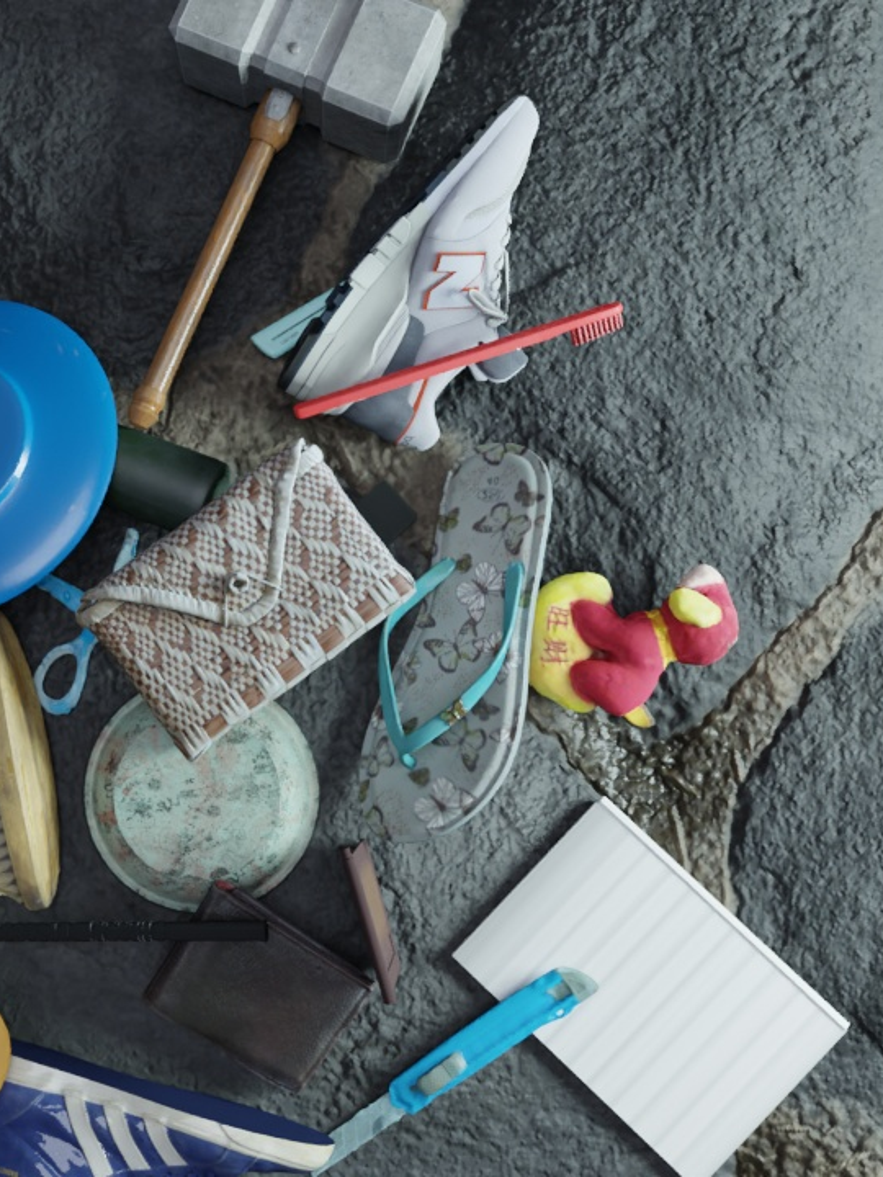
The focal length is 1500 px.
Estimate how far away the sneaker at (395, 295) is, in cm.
97.1
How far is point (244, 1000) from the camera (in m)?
0.936
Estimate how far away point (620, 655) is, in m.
0.921
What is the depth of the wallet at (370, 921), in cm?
92.2
